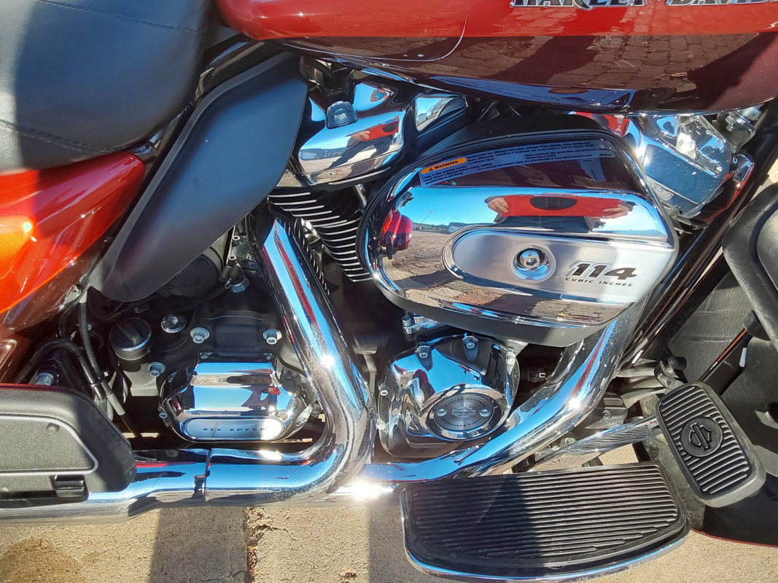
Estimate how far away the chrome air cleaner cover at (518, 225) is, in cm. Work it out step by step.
Endpoints: (358, 239), (677, 239)
Physical size ≈ 30.3 cm
Apparent size = 677 - 358 = 319 px
Focal length ≈ 630 px
Distance = focal length * physical size / apparent size = 630 * 30.3 / 319 = 59.8 cm
